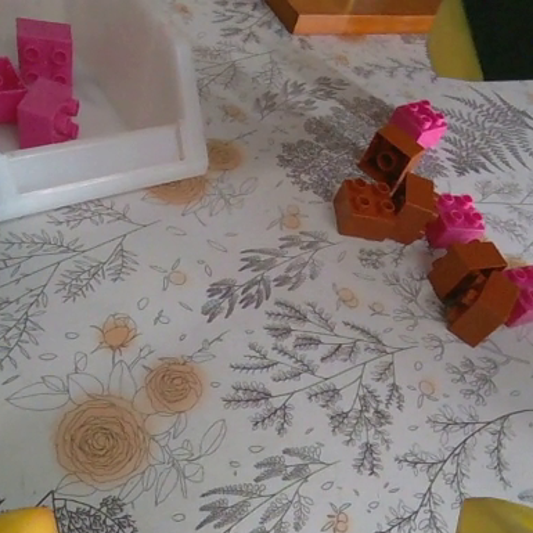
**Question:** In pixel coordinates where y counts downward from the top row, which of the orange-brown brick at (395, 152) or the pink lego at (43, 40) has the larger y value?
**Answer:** the orange-brown brick

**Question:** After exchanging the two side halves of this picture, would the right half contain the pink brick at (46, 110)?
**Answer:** yes

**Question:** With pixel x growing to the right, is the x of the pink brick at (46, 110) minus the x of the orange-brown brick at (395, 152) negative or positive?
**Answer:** negative

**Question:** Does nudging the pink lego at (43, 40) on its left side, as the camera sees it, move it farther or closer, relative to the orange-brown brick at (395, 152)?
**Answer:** closer

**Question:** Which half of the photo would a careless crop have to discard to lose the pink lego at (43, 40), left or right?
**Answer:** left

